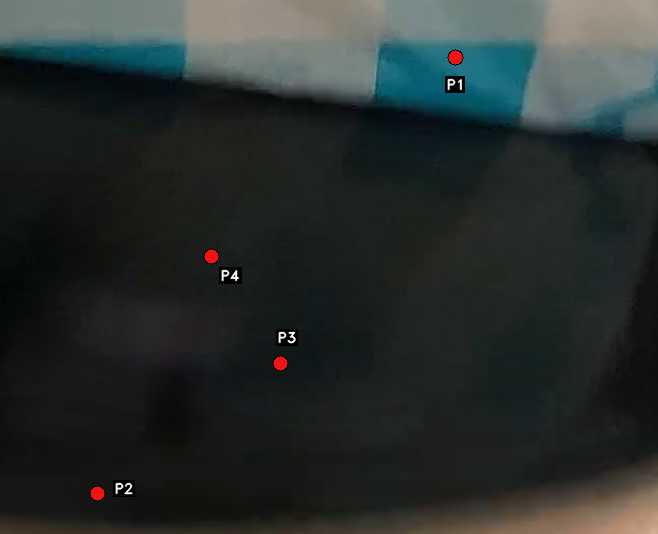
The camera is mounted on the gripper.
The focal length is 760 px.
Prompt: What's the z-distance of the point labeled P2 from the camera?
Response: I'd say 0.088 metres.

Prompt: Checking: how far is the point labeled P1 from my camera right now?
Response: Roughly 0.216 metres from the viewpoint.

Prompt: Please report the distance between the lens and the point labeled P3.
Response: That's 0.121 metres.

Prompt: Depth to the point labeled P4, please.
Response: 0.140 metres or so.

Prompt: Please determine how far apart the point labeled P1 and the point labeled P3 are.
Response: Around 0.129 metres.

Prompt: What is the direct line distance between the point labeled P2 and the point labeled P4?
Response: Roughly 0.060 metres in a straight line.

